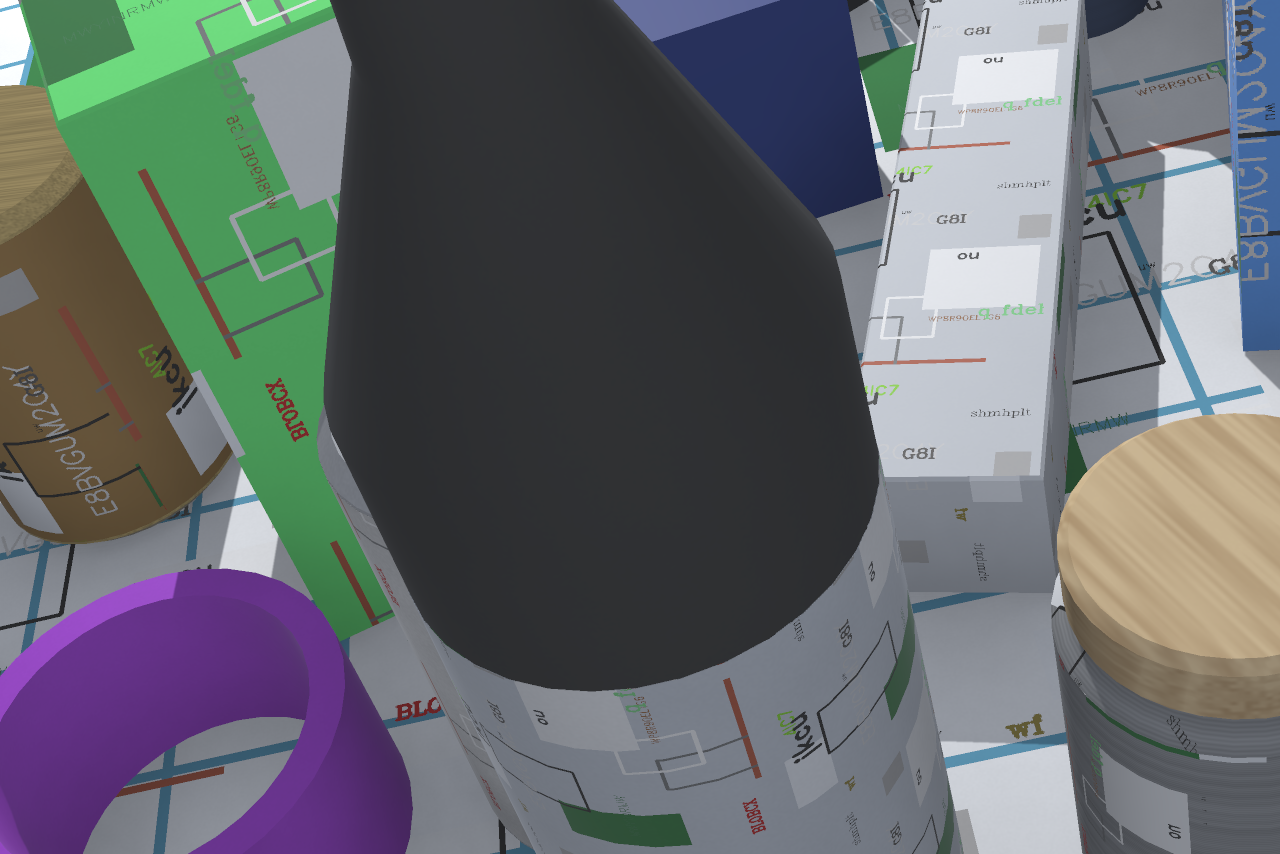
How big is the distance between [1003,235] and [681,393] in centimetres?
26.1

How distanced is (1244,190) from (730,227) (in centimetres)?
25.1

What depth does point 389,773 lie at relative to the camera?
1.464ft

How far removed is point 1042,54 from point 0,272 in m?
0.283

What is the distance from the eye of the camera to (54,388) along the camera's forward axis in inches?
19.90

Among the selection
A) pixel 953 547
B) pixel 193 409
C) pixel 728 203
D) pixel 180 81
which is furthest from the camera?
pixel 193 409

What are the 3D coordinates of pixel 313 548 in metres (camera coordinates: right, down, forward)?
(-0.080, 0.030, 0.479)

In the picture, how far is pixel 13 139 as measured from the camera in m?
0.499

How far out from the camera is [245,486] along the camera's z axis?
21.75 inches

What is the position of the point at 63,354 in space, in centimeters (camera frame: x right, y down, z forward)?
(-14.8, -1.9, 50.1)

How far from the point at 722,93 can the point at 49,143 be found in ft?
0.590

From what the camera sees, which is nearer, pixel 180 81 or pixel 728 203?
pixel 728 203

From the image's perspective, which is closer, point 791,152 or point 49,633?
point 49,633

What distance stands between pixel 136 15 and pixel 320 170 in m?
0.050

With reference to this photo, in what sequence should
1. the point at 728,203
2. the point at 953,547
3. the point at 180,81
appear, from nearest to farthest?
the point at 728,203 → the point at 180,81 → the point at 953,547

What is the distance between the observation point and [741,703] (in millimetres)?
282

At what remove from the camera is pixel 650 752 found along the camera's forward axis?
0.940 feet

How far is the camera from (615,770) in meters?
0.291

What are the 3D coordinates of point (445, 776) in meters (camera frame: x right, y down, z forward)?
(-0.046, 0.083, 0.464)

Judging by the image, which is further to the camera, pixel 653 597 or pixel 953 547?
pixel 953 547

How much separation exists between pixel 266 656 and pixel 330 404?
0.209m

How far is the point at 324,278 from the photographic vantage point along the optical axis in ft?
1.418

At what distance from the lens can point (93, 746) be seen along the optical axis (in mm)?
472
